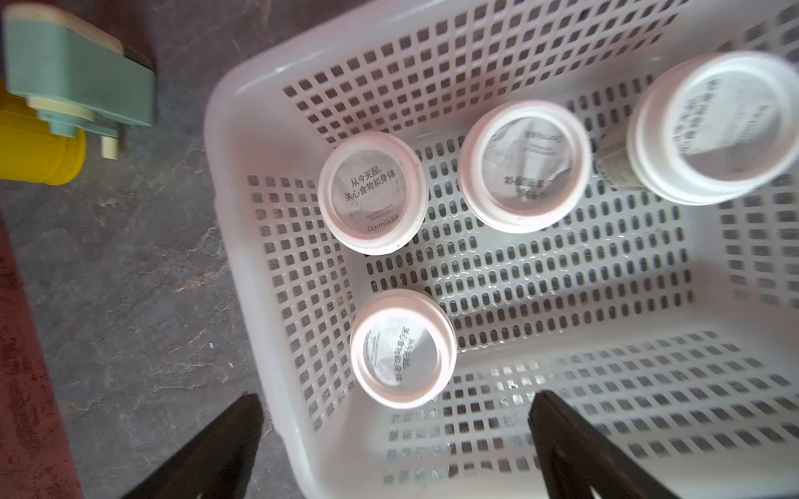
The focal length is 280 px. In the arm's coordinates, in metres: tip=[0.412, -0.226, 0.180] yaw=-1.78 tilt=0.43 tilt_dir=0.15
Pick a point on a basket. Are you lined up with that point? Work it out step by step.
Basket: pixel (631, 309)
Spot straight below the gripper: (418, 324)
Gap right in the image ≈ 0.166 m
Gap up in the image ≈ -0.007 m (measured in the arm's xy plane; from this camera angle, the point appears above the landing spot)
Image right, in the arm's axes = (cos(yaw), sin(yaw)) = (cos(-1.78), sin(-1.78)) = (-0.208, -0.978)
Image up, in the arm's axes = (-sin(yaw), cos(yaw)) = (0.978, -0.208)
Move = gap right * image right + gap up * image up = 0.166 * (-0.208, -0.978) + (-0.007) * (0.978, -0.208) = (-0.041, -0.161) m
Goal = tip + move = (0.412, -0.226) + (-0.041, -0.161) = (0.371, -0.387) m
Distance to move = sqrt((-0.041)^2 + (-0.161)^2) = 0.166 m
Lined up (within 0.02 m)? 0.166 >= 0.02, so no
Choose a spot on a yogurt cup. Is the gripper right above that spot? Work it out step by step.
Yogurt cup: pixel (373, 184)
Spot straight below the gripper: (418, 324)
Gap right in the image ≈ -0.030 m
Gap up in the image ≈ 0.083 m
Image right, in the arm's axes = (cos(yaw), sin(yaw)) = (cos(-1.78), sin(-1.78)) = (-0.208, -0.978)
Image up, in the arm's axes = (-sin(yaw), cos(yaw)) = (0.978, -0.208)
Move = gap right * image right + gap up * image up = -0.030 * (-0.208, -0.978) + 0.083 * (0.978, -0.208) = (0.087, 0.012) m
Goal = tip + move = (0.412, -0.226) + (0.087, 0.012) = (0.499, -0.214) m
Distance to move = sqrt(0.087^2 + 0.012^2) = 0.088 m
Lined up (within 0.02 m)? 0.088 >= 0.02, so no
